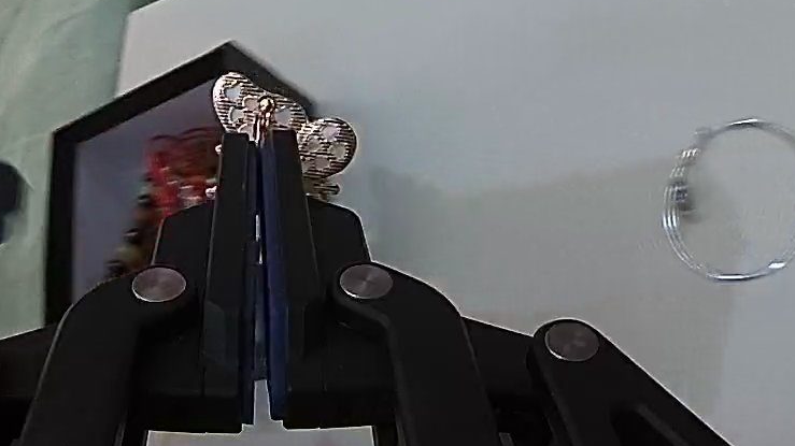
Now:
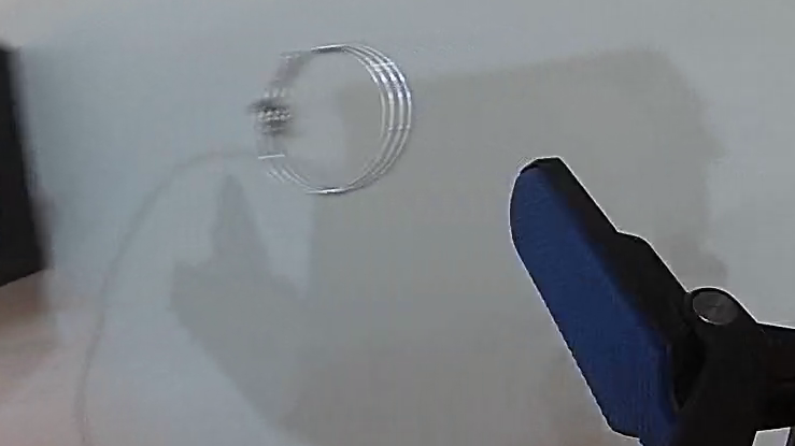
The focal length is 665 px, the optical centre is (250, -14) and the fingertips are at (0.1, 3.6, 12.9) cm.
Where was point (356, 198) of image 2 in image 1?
[767, 287]
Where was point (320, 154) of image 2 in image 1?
[722, 239]
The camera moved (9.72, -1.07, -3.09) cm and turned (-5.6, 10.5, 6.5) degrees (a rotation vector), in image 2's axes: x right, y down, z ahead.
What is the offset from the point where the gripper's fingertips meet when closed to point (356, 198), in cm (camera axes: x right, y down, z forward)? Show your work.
Match in image 1: (767, 287)
Lens distortion: too large to triangulate
Depth ≈ 20.1 cm
Right of the camera ≈ 3.4 cm
Down from the camera ≈ 6.7 cm
Offset = (right, down, depth) - fingertips = (3.4, 6.7, 20.1) - (0.1, 3.6, 12.9) = (3.3, 3.1, 7.2) cm
Between the fingers? no
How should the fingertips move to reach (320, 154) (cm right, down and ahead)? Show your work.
Match in image 1: (722, 239)
Lens distortion: too large to triangulate
Depth ≈ 21.3 cm
Right of the camera ≈ 2.3 cm
Down from the camera ≈ 5.6 cm
Offset = (right, down, depth) - fingertips = (2.3, 5.6, 21.3) - (0.1, 3.6, 12.9) = (2.2, 2.0, 8.4) cm
Between the fingers? no
